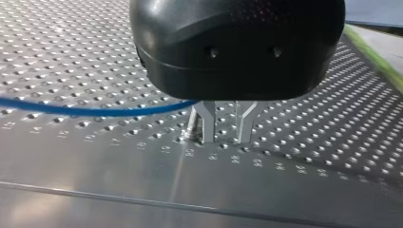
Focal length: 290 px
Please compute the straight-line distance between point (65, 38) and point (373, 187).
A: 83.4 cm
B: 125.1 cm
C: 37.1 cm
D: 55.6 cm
C
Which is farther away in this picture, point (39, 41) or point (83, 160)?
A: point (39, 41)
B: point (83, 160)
A
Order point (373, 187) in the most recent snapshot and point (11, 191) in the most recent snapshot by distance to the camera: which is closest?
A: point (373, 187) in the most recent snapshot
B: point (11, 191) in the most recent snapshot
B
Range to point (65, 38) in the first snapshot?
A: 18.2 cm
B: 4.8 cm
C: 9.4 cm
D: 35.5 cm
D
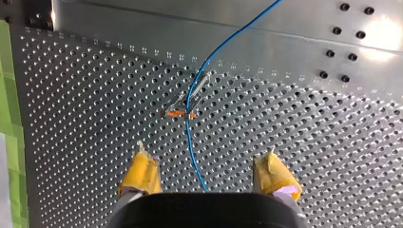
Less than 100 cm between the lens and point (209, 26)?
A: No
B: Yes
B
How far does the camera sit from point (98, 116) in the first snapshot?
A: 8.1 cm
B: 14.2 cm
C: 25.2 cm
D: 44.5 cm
C
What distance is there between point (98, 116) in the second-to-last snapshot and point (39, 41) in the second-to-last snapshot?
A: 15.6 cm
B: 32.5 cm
A
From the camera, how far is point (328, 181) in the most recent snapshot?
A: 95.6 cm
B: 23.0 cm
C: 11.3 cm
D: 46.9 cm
D
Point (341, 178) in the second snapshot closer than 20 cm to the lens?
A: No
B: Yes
A
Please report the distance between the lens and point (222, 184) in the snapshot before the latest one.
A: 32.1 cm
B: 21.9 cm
B
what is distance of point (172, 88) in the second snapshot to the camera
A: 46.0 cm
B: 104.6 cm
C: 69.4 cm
A
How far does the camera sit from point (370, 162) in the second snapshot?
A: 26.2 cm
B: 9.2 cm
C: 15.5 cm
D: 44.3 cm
D
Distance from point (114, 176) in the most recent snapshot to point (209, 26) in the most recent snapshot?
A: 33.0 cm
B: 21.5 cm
A
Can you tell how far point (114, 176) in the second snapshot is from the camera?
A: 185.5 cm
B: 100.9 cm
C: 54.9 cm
C
